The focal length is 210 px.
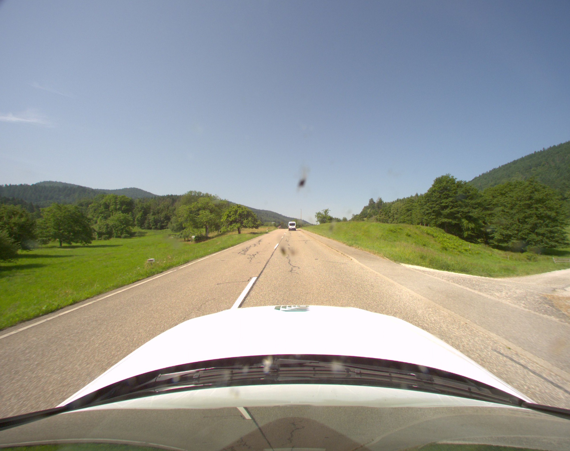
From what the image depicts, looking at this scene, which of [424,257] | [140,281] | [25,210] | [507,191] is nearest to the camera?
[140,281]

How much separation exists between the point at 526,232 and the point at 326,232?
174 feet

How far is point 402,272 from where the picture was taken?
6.98 metres

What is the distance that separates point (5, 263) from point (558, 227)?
9770 cm

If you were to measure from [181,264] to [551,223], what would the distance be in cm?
7192

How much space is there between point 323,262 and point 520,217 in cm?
6704

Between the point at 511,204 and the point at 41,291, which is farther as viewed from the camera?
the point at 511,204

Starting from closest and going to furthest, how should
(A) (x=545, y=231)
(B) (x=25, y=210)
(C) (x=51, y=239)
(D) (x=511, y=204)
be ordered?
1. (B) (x=25, y=210)
2. (A) (x=545, y=231)
3. (D) (x=511, y=204)
4. (C) (x=51, y=239)

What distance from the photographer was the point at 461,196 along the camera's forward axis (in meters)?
61.6

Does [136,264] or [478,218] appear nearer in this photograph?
[136,264]

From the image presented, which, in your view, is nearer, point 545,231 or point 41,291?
point 41,291

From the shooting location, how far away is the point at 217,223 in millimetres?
56583

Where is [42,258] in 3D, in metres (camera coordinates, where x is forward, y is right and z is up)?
(39.00, -45.05, -6.15)

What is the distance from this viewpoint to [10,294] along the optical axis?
14971 mm

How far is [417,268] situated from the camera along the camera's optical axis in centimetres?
822

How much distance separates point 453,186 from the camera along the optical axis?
5713 centimetres

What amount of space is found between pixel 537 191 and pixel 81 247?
129942 mm

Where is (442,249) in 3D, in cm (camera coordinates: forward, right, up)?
(2707, 1953, -316)

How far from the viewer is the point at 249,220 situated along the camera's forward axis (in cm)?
4153

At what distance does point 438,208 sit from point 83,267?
71521 mm

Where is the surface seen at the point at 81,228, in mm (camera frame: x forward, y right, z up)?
(72392, -70397, -1555)

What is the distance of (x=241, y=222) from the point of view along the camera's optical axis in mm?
43534

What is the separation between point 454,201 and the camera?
184 ft
